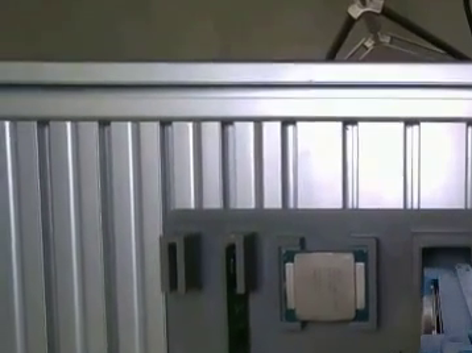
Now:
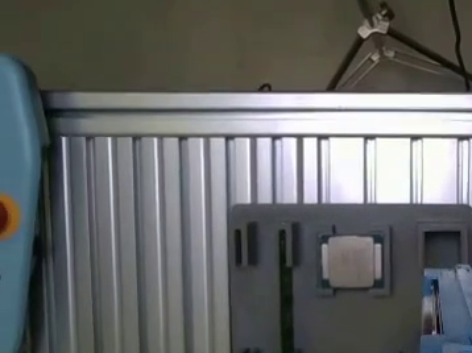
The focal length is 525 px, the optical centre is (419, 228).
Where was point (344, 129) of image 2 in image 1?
[316, 111]
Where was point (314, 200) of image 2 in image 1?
[278, 205]
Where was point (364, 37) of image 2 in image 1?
[355, 17]
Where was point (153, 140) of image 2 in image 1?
[65, 125]
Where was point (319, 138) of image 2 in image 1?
[284, 123]
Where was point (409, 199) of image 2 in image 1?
[402, 203]
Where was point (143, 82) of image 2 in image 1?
hidden
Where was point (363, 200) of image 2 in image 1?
[342, 205]
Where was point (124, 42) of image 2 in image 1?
[93, 28]
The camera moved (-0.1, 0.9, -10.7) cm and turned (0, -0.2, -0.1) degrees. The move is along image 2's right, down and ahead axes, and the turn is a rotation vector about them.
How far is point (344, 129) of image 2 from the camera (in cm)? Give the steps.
Match in image 1: (316, 111)
Lens distortion: small
Corrected for the turn = (316, 111) rotated by (0, 0.2, 0.1) degrees = (318, 111)
Parallax in x = 318 - 344 = -26 px
Pixels from centre = 318 - 419 = -101 px
Depth = (focal length * move right - pixels from centre * move ahead) / parallax = (525 * (-0.1) - (-101) * (-10.7)) / (-26) = (-52.5 - 1080.7) / (-26) = -1133.2 / (-26) = 43.6 cm
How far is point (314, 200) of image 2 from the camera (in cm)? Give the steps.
Match in image 1: (278, 205)
Lens distortion: small
Corrected for the turn = (278, 205) rotated by (0, 0.2, 0.1) degrees = (280, 205)
Parallax in x = 280 - 314 = -34 px
Pixels from centre = 280 - 419 = -139 px
Depth = (focal length * move right - pixels from centre * move ahead) / parallax = (525 * (-0.1) - (-139) * (-10.7)) / (-34) = (-52.5 - 1487.3) / (-34) = -1539.8 / (-34) = 45.3 cm
